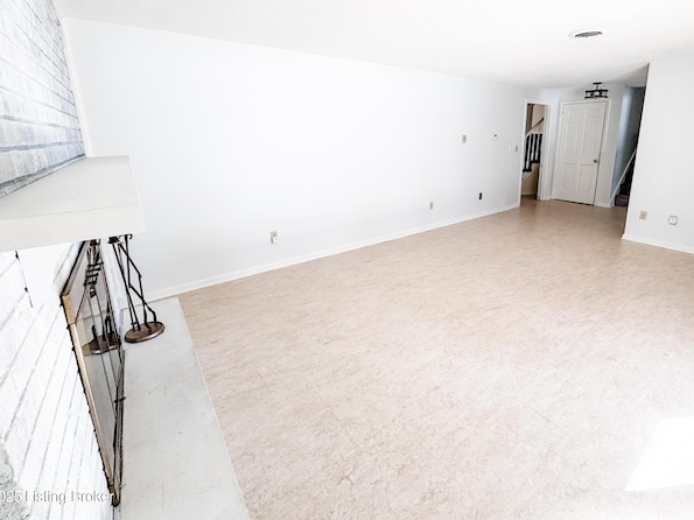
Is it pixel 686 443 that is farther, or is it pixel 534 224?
pixel 534 224

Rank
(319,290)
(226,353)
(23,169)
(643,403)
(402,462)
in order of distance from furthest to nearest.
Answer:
(319,290)
(226,353)
(643,403)
(402,462)
(23,169)

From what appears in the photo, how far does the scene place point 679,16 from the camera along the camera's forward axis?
9.32 feet

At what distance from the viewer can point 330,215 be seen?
4.66 m

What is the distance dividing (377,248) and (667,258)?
337cm

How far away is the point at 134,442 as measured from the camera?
178 cm

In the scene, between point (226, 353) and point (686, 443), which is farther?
point (226, 353)

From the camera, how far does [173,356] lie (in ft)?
7.97

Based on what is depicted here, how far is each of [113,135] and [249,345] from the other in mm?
2091

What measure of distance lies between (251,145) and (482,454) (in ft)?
11.0

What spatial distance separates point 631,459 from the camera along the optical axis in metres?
1.75

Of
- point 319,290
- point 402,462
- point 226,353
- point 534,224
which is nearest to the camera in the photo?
point 402,462

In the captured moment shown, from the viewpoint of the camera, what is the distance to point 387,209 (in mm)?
5257

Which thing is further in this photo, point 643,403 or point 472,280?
point 472,280

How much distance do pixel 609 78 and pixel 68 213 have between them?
7.34m

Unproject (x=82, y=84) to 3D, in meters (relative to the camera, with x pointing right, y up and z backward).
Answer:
(-2.06, 1.37, -2.99)

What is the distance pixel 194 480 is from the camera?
5.15 ft

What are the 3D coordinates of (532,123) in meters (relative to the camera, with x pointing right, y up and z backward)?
(4.35, 3.21, -8.90)

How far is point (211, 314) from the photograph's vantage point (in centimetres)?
331

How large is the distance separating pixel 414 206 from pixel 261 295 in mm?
2872

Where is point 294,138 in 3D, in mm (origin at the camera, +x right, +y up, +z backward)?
(-565, 1317, -4130)

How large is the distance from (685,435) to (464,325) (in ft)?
4.56

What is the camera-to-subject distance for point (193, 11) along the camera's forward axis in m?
2.68
